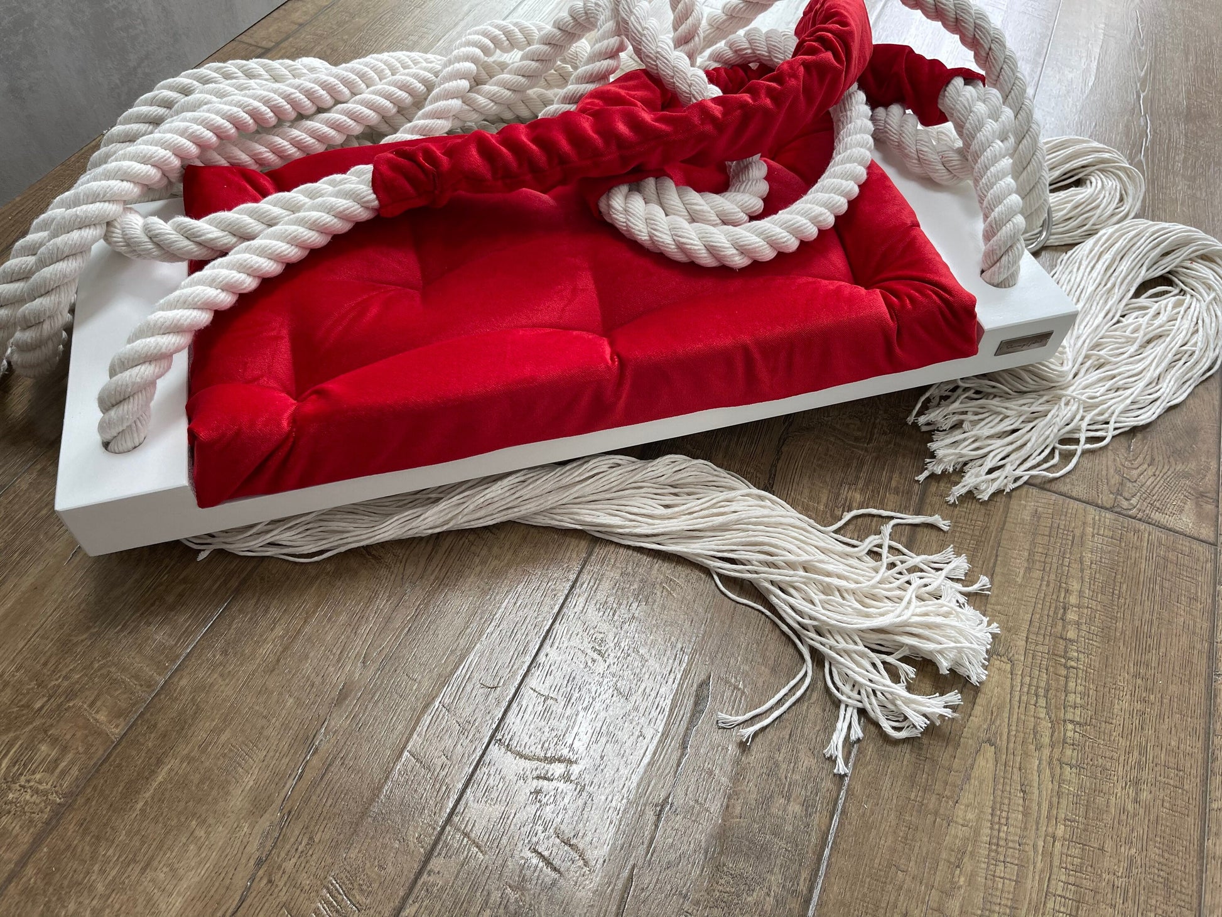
Along the viewing direction, how far away is the wooden swing board in cm? A rough figure will do. 68 cm.
Is the spot at x=1138, y=552 less than 50 cm from the camera? Write 1 for yes and 0 for no. 0
From the camera, how far is the spot at x=636, y=617 in cm? A rough figure will do. 73 cm.
Checking: how far is the spot at x=385, y=100 from my camera right now in cm? A rough figure will do. 83 cm.
Estimate how far from the lens the spot at x=846, y=249 is. [cm] A rough figure will do. 79 cm.
Distance between the spot at x=1138, y=552 and the wooden swing board located at x=165, y=481 please
[cm] A rough figure will do. 55 cm.
